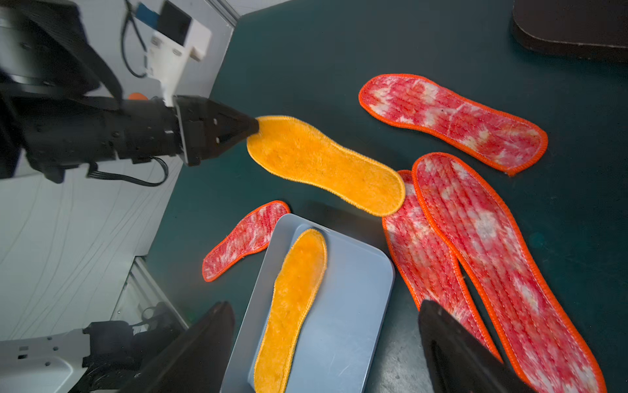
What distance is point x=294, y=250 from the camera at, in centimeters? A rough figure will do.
It's about 34 cm away.

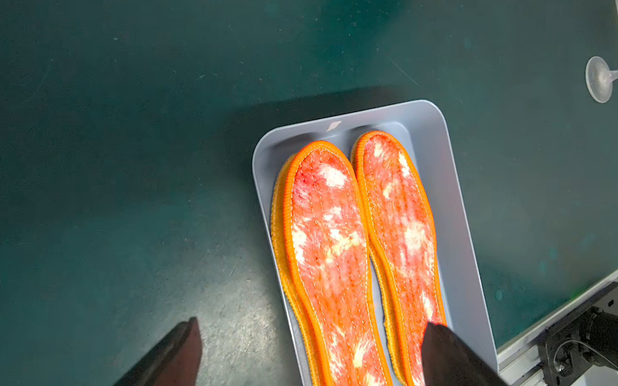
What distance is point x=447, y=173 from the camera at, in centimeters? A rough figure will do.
It's about 27 cm away.

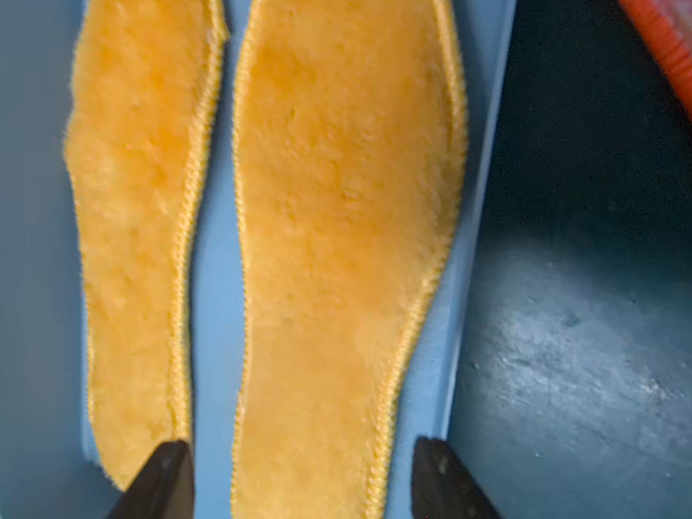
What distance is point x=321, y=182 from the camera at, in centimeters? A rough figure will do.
It's about 16 cm away.

